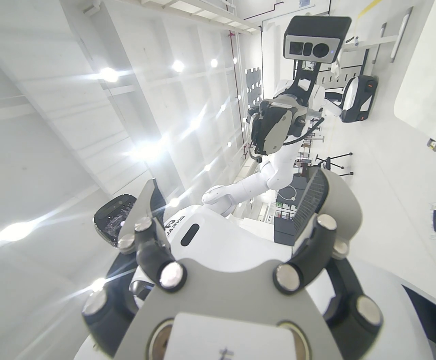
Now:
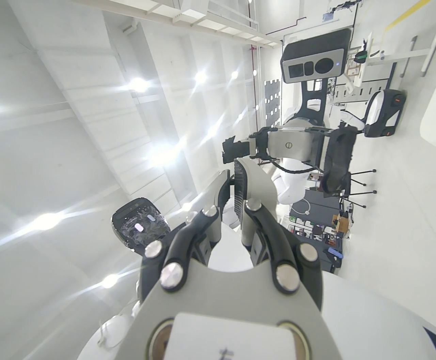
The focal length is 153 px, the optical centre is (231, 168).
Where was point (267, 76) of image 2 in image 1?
[248, 64]
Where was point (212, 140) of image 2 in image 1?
[195, 133]
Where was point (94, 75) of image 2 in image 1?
[55, 65]
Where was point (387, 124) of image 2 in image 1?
[361, 109]
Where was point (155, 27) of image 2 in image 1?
[122, 8]
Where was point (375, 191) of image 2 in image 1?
[352, 173]
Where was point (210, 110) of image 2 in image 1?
[191, 102]
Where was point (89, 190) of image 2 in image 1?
[63, 194]
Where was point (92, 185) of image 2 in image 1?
[66, 189]
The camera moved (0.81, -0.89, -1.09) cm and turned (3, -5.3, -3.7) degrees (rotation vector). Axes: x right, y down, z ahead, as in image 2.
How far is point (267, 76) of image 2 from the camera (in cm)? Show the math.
In image 1: (248, 64)
Lens distortion: small
Corrected for the turn = (248, 64) rotated by (-3, 5.3, 3.7) degrees = (268, 75)
Disparity in x = 268 - 267 = 1 px, too small to triangulate
Depth: about 670.4 cm
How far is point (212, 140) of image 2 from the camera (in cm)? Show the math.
In image 1: (195, 133)
Lens distortion: small
Corrected for the turn = (195, 133) rotated by (-3, 5.3, 3.7) degrees = (212, 140)
Disparity in x = 212 - 212 = 0 px, too small to triangulate
Depth: about 521.6 cm
